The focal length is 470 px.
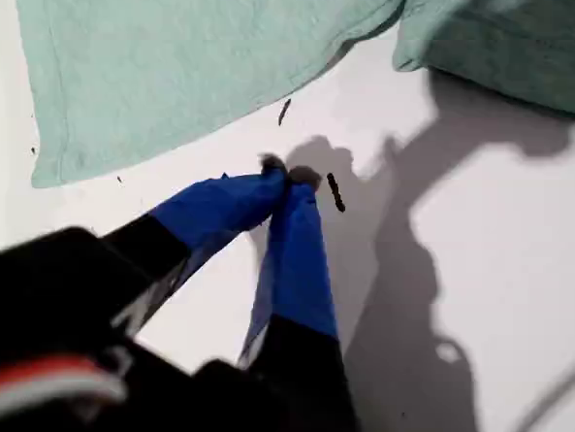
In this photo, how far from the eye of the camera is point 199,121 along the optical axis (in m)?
0.213

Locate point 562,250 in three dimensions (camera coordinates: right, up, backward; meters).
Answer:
(0.089, -0.011, -0.158)

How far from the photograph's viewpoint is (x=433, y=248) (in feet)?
0.580

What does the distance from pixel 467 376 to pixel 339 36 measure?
0.134 m

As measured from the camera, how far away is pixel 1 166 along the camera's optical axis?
286 millimetres

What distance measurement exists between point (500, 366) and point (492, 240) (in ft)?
0.150

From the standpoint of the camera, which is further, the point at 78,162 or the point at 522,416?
the point at 78,162

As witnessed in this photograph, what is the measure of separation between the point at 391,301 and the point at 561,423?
0.226ft

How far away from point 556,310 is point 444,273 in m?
0.036

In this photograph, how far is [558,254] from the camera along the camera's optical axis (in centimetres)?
15.9

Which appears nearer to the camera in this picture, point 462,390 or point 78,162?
point 462,390

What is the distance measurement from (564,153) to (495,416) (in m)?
0.096

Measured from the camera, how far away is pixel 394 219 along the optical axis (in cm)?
18.2

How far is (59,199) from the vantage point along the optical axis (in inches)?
10.53

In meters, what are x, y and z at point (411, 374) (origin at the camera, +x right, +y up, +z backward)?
(0.048, -0.062, -0.188)

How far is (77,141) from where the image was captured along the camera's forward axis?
25.0cm

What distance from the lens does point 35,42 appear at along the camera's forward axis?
0.836 feet

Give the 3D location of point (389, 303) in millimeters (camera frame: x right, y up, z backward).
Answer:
(40, -34, -188)

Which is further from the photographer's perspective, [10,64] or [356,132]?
[10,64]

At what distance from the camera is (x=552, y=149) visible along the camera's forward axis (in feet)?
0.508

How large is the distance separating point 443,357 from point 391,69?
109 millimetres
